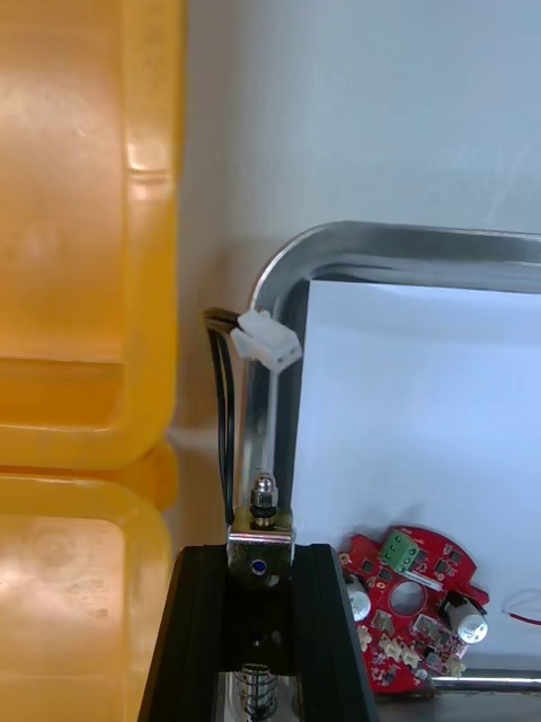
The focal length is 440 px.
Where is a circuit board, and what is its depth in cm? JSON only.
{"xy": [395, 652], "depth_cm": 22.9}
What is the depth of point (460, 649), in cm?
23.3
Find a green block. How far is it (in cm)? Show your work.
Location: (397, 549)
Edges: (390, 567), (407, 536)
Size in pixels = sqrt((407 - 390)^2 + (567 - 536)^2) = 35 px
Physical size ≈ 1.7 cm
Depth = focal length * physical size / size in pixels = 440 * 1.7 / 35 = 21.4 cm
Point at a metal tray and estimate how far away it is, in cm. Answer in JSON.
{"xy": [271, 412], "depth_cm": 18.5}
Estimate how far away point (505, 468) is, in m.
0.223
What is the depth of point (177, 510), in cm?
22.2
